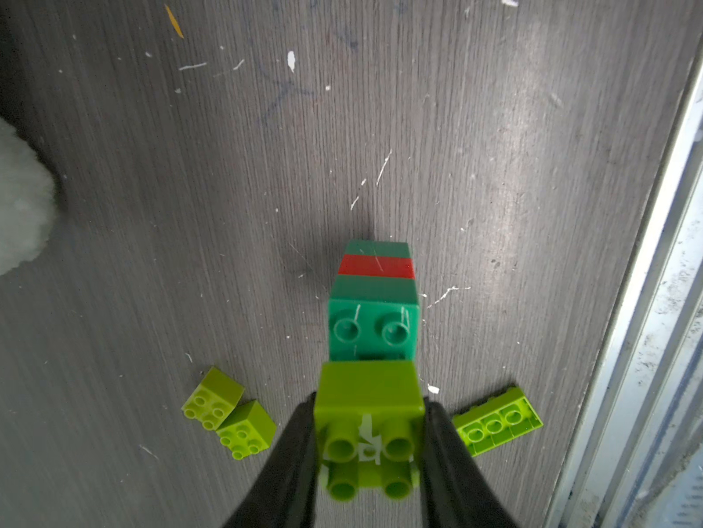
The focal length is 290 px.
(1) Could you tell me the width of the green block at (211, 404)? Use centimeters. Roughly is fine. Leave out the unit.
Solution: 3
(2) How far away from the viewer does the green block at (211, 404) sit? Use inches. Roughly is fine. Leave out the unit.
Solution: 9
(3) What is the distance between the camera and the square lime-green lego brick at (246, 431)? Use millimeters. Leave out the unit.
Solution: 228
